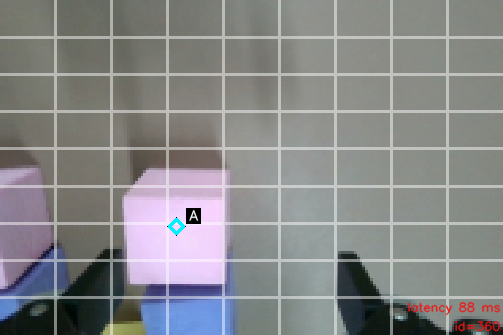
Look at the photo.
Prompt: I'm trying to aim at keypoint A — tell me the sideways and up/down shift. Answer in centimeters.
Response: Approximately 3.4 centimetres left and 0.5 centimetres up.

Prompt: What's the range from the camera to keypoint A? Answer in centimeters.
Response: 20.8 centimetres, roughly.

